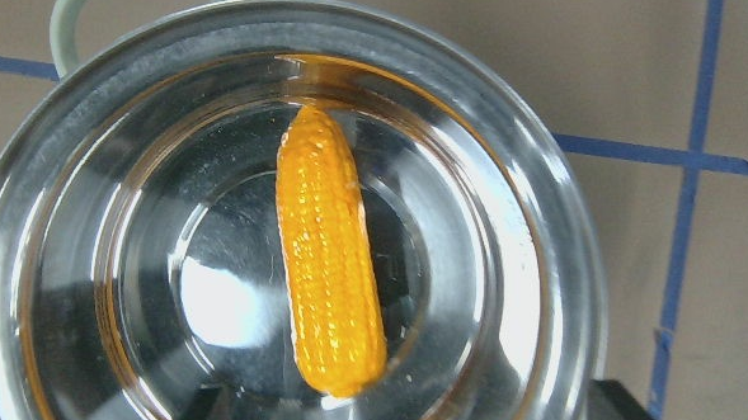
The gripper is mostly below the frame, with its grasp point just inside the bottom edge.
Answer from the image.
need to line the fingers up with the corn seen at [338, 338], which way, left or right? left
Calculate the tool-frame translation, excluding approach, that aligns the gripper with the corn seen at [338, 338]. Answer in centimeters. left: 2.3 cm and down: 2.4 cm
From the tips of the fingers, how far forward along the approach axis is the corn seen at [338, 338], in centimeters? 11.6 cm
